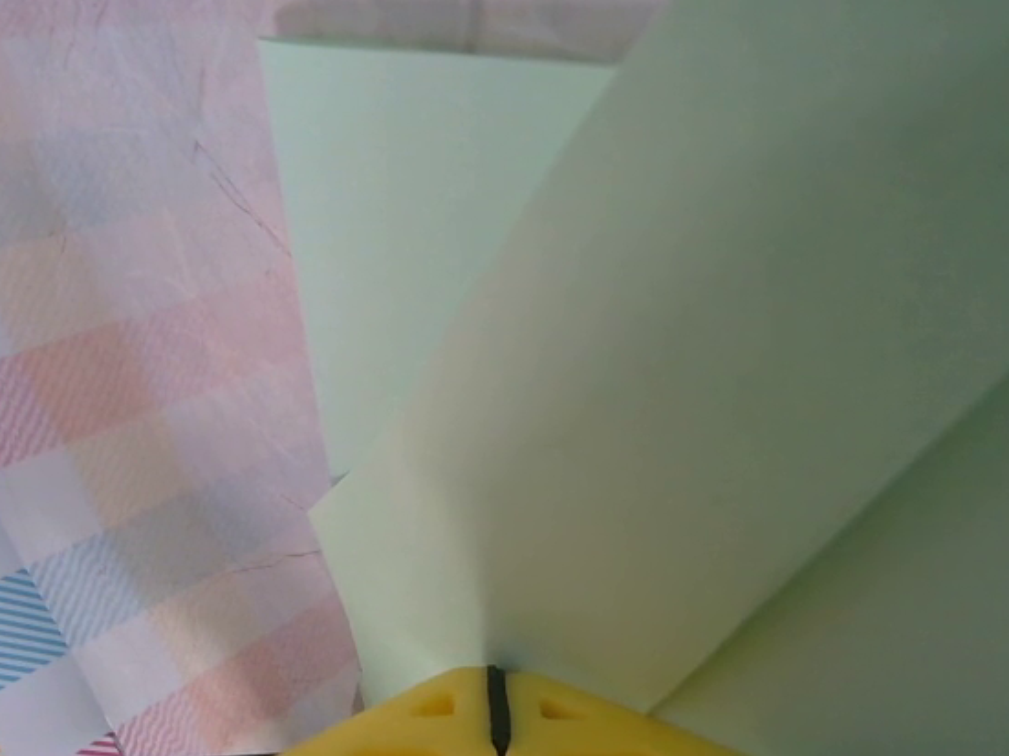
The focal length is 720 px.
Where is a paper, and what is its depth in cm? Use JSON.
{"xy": [806, 227], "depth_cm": 4.4}
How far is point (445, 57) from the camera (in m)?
0.06
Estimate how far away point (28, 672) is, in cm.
59.9
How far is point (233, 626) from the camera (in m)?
0.18
